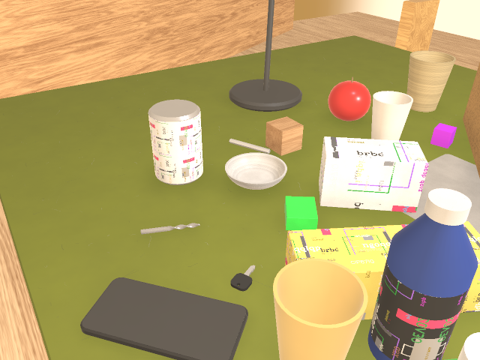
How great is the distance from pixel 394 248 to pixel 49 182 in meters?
0.517

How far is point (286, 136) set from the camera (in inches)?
28.17

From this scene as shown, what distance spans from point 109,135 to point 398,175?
0.505 metres

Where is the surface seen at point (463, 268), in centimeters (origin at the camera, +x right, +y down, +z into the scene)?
(16.6, 6.6, 32.3)

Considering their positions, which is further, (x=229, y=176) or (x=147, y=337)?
(x=229, y=176)

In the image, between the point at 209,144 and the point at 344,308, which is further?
the point at 209,144

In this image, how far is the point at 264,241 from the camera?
0.541 meters

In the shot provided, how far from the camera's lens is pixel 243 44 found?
4.515 m

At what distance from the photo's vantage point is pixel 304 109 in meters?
0.898

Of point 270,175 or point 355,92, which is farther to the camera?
point 355,92

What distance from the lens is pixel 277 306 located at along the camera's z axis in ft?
1.094

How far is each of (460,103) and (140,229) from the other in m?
0.744

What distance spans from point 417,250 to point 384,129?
0.443m

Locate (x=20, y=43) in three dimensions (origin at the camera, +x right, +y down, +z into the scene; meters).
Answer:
(-1.249, -0.779, 2.472)

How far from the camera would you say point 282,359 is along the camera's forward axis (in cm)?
36.8

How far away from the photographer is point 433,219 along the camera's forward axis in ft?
1.054

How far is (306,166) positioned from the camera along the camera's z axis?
0.701 meters

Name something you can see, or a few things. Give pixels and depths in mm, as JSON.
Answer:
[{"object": "phone", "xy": [166, 321], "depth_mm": 426}]
